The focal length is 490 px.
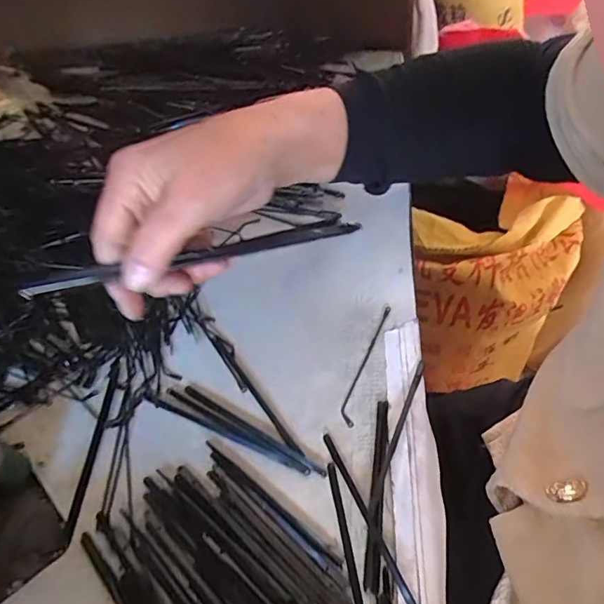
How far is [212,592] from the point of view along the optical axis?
0.702ft

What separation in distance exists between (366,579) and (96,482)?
150 millimetres

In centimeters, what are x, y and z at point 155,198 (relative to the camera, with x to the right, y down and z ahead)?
(-7.4, -5.1, 27.4)

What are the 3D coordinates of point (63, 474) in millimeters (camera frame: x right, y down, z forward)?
(-126, 94, 268)

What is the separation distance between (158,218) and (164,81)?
27.1 cm

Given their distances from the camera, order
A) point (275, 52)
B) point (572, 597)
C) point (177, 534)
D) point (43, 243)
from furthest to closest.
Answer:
point (275, 52)
point (43, 243)
point (177, 534)
point (572, 597)

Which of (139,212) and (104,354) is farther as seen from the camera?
(104,354)

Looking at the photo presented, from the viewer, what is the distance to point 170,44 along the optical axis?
0.513m

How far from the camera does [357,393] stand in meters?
0.278

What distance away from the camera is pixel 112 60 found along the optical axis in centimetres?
52.1

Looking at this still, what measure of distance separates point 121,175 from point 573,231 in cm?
62.1

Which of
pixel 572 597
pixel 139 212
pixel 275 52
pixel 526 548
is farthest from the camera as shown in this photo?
pixel 275 52

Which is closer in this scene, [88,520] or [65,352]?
[88,520]

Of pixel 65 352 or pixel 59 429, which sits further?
pixel 65 352

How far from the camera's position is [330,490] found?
242 mm

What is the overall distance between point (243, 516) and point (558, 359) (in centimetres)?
19.3

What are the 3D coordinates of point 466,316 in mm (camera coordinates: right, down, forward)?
(227, 22, 648)

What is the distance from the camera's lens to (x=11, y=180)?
413 millimetres

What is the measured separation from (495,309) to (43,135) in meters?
0.524

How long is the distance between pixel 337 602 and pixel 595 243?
2.572 ft

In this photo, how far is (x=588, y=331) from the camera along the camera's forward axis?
232 millimetres

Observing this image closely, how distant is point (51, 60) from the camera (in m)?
0.559

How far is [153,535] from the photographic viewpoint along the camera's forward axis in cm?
23.9
